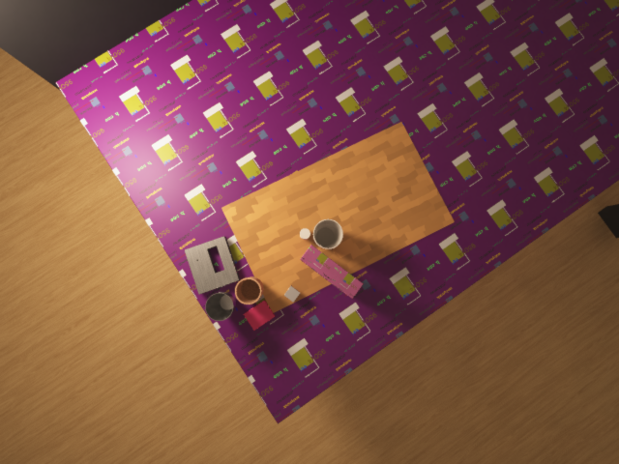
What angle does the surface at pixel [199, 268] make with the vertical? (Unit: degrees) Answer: 90 deg
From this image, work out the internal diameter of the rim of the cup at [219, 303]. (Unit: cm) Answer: 6 centimetres
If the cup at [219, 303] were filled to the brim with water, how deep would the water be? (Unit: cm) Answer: 9 centimetres
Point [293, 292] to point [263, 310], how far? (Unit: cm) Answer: 9 centimetres
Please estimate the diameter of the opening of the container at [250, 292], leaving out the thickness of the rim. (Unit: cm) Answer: 6 centimetres
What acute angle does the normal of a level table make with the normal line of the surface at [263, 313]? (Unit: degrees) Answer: 0 deg
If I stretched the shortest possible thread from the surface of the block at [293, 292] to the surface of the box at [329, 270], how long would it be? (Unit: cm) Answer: 7 centimetres
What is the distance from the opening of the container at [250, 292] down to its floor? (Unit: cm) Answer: 6 centimetres
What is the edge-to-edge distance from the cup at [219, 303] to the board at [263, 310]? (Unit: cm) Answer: 3 centimetres
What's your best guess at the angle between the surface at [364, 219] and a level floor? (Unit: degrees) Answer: 0 deg
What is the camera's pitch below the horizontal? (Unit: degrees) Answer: 85 deg
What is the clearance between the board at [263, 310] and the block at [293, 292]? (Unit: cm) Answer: 5 centimetres
